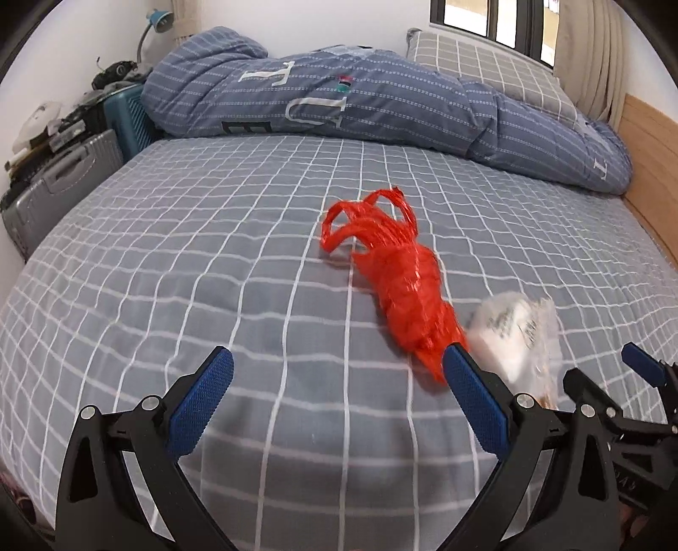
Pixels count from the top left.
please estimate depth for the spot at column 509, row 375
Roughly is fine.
158 millimetres
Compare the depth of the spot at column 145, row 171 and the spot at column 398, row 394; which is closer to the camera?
The spot at column 398, row 394
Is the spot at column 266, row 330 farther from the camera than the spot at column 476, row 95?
Nope
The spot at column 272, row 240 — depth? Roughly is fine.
292 millimetres
